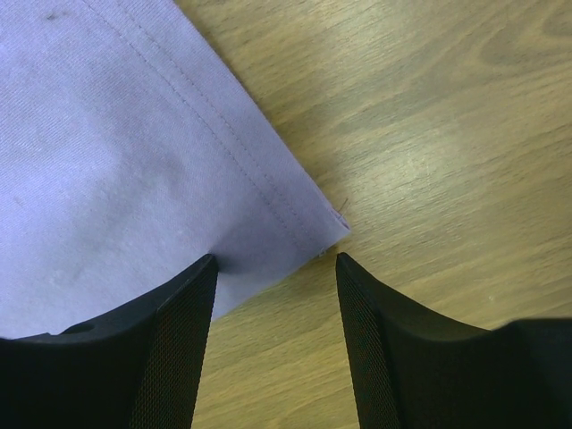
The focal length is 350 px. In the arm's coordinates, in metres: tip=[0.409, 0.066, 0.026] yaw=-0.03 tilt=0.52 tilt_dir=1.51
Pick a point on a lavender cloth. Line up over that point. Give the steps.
Lavender cloth: pixel (144, 164)
Spot straight below the gripper: (275, 257)
Gap right in the image ≈ -0.049 m
Gap up in the image ≈ 0.043 m
Image right, in the arm's axes = (cos(yaw), sin(yaw)) = (cos(-0.03), sin(-0.03)) = (1.000, -0.030)
Image up, in the arm's axes = (-sin(yaw), cos(yaw)) = (0.030, 1.000)
Move = gap right × image right + gap up × image up = -0.049 × (1.000, -0.030) + 0.043 × (0.030, 1.000) = (-0.048, 0.044) m
Target = tip + move = (0.409, 0.066) + (-0.048, 0.044) = (0.361, 0.110) m
Length of the move = √((-0.048)² + 0.044²) = 0.065 m
Lined up before the move (within 0.02 m)? 0.065 ≥ 0.02, so no
